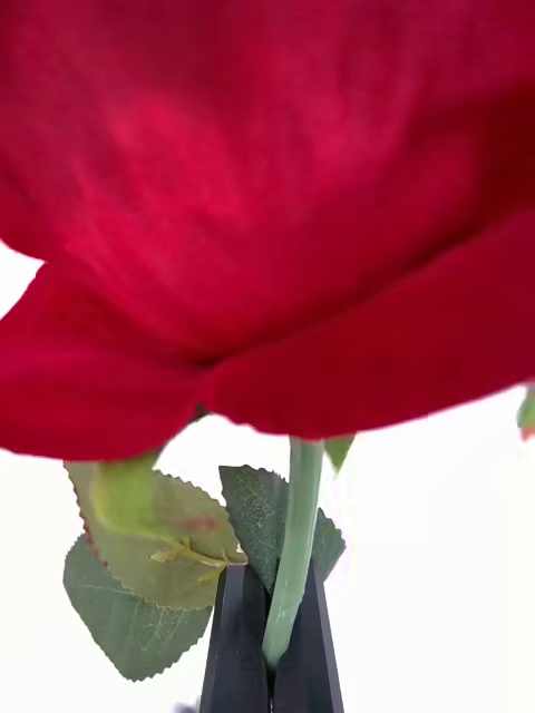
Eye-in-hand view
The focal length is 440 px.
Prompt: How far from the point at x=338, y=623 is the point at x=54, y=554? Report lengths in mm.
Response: 205 mm

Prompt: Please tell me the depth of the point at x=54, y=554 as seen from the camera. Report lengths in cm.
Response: 29.6 cm

